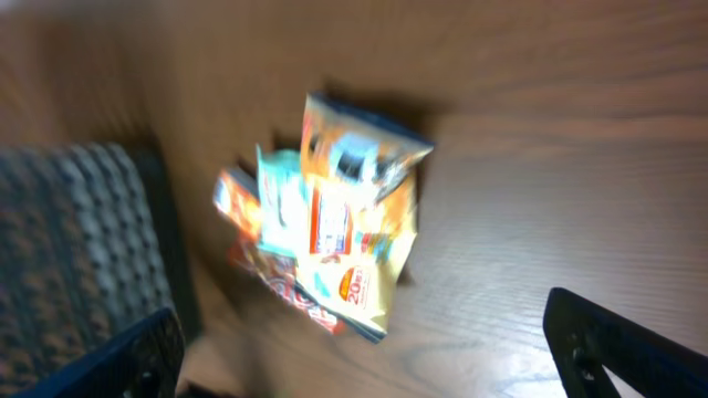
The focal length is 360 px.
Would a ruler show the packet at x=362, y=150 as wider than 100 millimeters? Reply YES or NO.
NO
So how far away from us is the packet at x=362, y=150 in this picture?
289 millimeters
